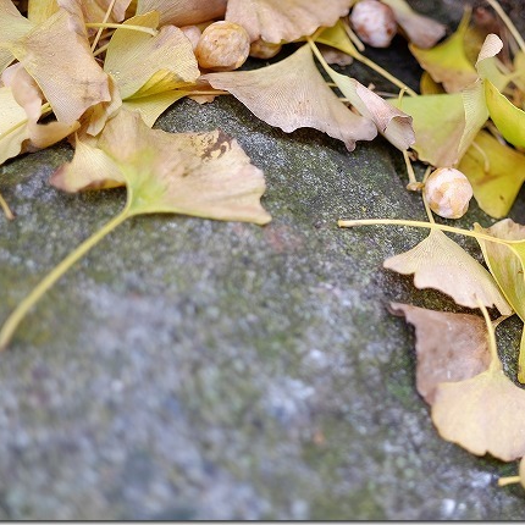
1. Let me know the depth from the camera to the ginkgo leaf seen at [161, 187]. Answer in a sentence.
Seen from the camera, the ginkgo leaf seen at [161, 187] lies at a depth of 42.7 cm.
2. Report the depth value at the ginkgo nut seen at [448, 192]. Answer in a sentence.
Judging by eye, the ginkgo nut seen at [448, 192] is 49.2 cm from the camera.
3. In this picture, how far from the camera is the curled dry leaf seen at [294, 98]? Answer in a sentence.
The distance between the lens and the curled dry leaf seen at [294, 98] is 48.4 cm.
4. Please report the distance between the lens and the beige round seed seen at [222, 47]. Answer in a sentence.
The range from the camera to the beige round seed seen at [222, 47] is 49.0 cm.
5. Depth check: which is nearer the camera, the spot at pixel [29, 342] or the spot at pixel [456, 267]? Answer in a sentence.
From the camera's viewpoint, the closer of the spot at pixel [29, 342] and the spot at pixel [456, 267] is the spot at pixel [29, 342].
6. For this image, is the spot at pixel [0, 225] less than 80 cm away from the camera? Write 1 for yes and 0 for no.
1
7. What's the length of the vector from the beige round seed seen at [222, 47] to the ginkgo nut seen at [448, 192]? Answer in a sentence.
Going straight from the beige round seed seen at [222, 47] to the ginkgo nut seen at [448, 192] covers 10.8 cm.
